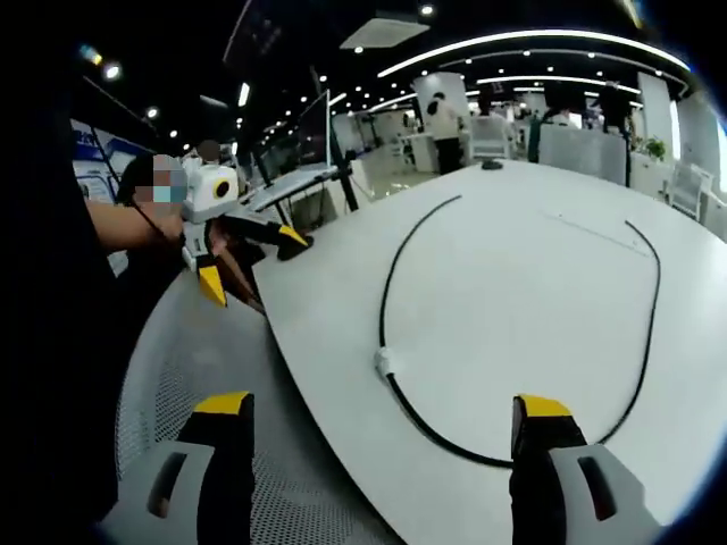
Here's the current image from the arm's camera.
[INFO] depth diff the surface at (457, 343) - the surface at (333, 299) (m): -0.127
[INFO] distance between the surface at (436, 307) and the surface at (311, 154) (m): 0.697
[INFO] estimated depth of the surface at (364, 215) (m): 0.660
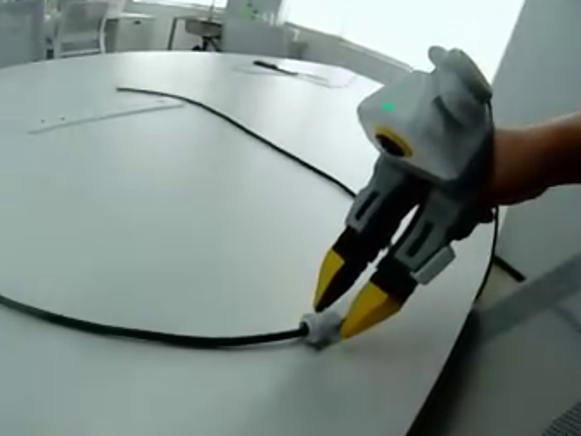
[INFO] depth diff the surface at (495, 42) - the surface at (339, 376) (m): 1.796
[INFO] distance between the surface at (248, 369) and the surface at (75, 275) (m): 0.153
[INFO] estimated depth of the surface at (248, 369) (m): 0.227
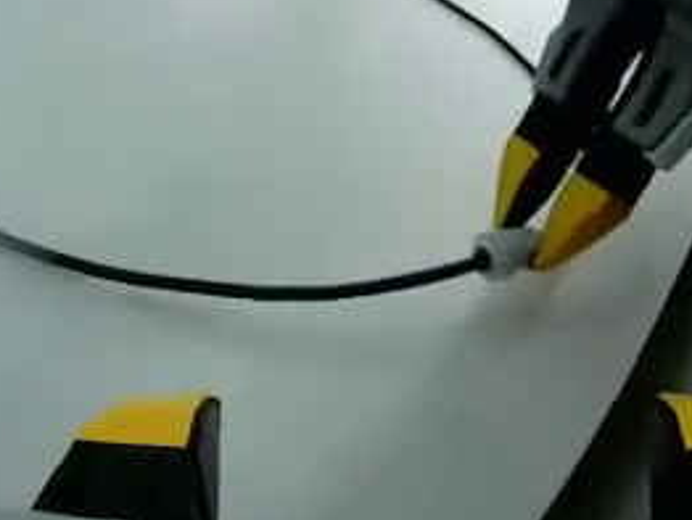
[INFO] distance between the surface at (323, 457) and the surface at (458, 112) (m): 0.257
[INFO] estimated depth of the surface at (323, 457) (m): 0.215
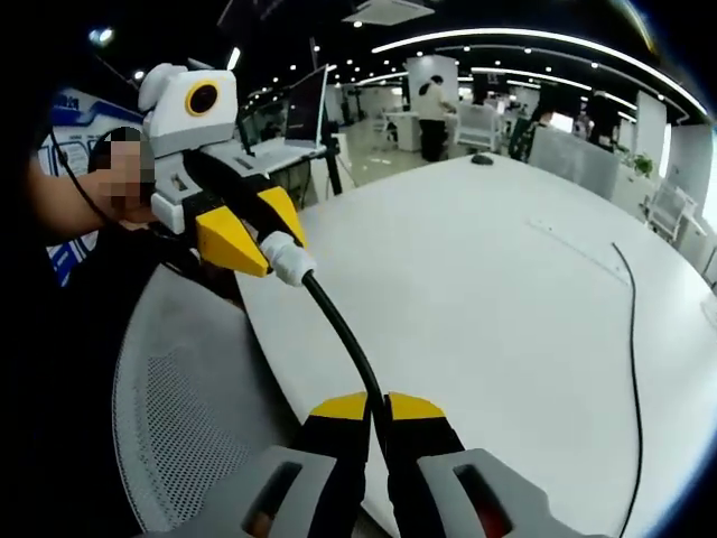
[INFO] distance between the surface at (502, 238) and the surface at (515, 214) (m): 0.137
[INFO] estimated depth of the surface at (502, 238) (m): 0.420
